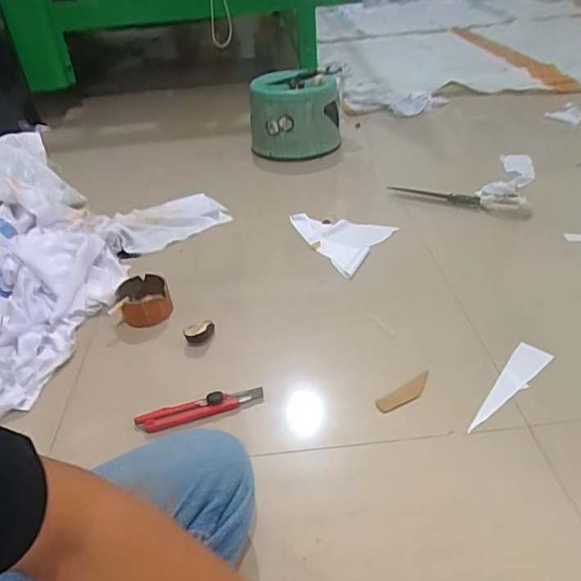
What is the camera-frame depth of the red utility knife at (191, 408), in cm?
66.5
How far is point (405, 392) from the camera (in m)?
0.672
